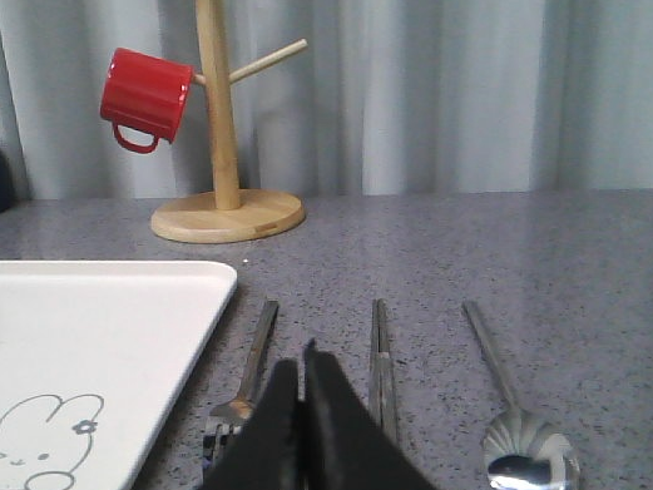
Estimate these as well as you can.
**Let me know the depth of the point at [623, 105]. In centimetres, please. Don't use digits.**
sixty-four centimetres

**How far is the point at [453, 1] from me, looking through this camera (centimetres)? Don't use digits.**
sixty-one centimetres

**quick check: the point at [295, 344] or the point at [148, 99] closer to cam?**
the point at [295, 344]

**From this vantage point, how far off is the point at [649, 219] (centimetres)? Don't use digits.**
fifty-six centimetres

